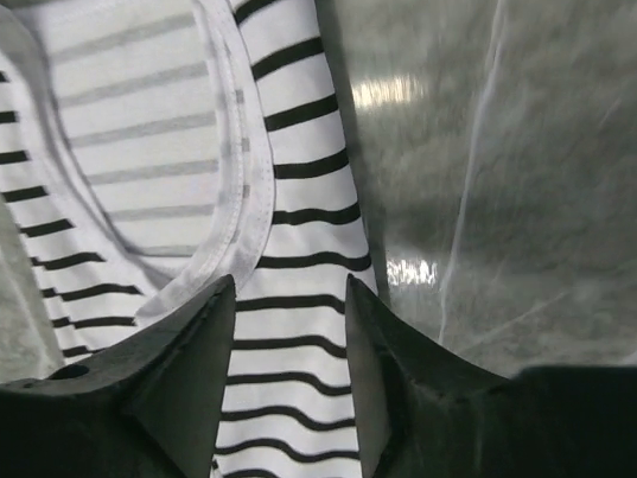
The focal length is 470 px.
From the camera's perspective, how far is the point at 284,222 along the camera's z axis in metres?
0.18

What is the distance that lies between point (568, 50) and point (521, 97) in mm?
17

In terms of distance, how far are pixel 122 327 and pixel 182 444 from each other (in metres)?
0.17

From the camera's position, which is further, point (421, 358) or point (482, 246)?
point (482, 246)

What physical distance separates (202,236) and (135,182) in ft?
0.13

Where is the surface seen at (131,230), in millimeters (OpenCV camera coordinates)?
(-89, -4, 219)

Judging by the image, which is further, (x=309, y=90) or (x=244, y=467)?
(x=244, y=467)

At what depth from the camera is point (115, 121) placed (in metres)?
0.20

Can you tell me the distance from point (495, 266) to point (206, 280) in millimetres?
120

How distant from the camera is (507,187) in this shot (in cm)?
14.7

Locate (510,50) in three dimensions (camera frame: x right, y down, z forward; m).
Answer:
(0.055, -0.054, 0.133)

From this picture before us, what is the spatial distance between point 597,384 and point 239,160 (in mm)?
162

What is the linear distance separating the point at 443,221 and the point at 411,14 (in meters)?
0.07

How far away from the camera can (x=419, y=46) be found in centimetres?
14.2

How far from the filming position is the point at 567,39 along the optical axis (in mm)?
127

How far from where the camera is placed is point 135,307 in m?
0.23

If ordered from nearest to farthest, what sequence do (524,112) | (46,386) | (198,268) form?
(46,386), (524,112), (198,268)

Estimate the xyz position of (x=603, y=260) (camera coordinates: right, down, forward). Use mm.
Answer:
(87, 6, 144)

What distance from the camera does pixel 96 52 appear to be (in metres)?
0.19

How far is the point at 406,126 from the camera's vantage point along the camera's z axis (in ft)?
0.50

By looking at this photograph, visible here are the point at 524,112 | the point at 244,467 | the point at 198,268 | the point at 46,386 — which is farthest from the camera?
the point at 244,467

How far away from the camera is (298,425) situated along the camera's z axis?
8.66 inches

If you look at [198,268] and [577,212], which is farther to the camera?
[198,268]
